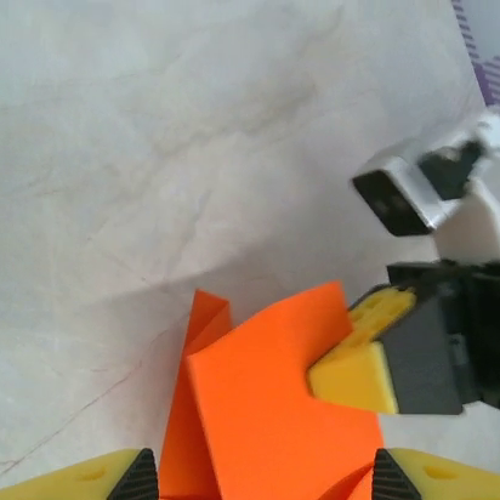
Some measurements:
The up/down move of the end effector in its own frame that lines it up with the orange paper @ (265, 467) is 3.3 inches down.
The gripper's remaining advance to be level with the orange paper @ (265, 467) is 3.2 inches.
